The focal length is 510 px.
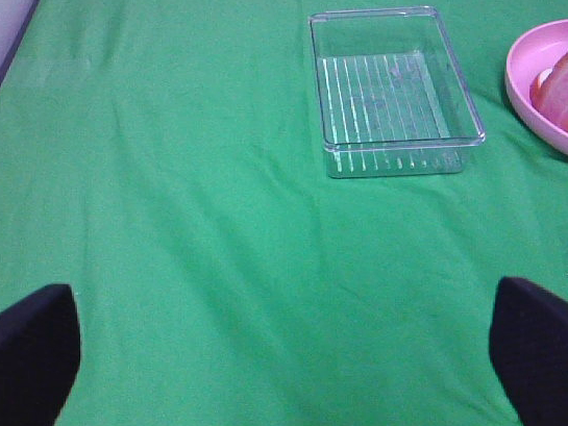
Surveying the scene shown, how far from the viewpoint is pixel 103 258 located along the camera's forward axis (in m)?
0.416

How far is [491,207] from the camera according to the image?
1.431 ft

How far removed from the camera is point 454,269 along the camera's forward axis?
15.89 inches

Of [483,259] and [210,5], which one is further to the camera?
[210,5]

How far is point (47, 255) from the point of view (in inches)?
16.49

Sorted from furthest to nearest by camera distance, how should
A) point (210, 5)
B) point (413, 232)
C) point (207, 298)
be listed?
1. point (210, 5)
2. point (413, 232)
3. point (207, 298)

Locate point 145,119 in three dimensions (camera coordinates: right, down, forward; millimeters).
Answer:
(-138, -93, 508)

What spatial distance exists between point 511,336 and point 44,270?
14.99 inches

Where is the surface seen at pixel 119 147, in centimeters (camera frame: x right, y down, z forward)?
(-15.6, -6.2, 48.6)

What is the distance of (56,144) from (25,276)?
14.2 centimetres

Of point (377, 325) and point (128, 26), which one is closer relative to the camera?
point (377, 325)

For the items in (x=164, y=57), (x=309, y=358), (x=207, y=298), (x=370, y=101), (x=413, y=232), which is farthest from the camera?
(x=164, y=57)

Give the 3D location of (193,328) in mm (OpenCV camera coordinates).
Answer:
(-66, 84, 380)

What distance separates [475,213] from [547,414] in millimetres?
351

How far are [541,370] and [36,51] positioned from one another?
61.1cm

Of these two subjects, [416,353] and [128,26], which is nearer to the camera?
[416,353]

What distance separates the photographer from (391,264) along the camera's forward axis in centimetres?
40.7

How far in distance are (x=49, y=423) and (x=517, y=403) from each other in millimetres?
98

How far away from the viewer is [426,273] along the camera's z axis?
40.2 centimetres

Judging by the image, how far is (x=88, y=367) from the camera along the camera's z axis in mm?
367

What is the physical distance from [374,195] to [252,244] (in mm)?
115

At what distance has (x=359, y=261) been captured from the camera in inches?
16.08

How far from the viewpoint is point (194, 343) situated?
1.227 feet
